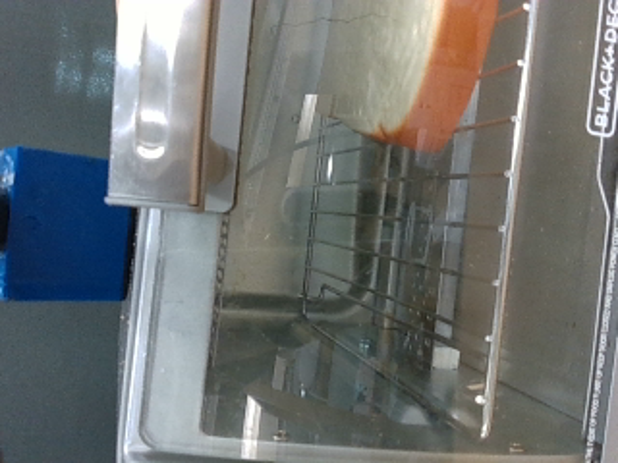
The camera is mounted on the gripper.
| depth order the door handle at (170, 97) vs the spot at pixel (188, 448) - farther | The spot at pixel (188, 448). |
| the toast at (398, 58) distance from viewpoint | 23.2 cm. |
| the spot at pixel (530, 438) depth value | 20.9 cm. |
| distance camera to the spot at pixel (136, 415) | 18.2 cm. |
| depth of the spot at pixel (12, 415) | 58.6 cm. |
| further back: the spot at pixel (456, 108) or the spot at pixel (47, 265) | The spot at pixel (456, 108). |
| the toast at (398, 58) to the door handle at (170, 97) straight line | 12.8 cm. |
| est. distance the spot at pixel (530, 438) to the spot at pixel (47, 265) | 17.4 cm. |
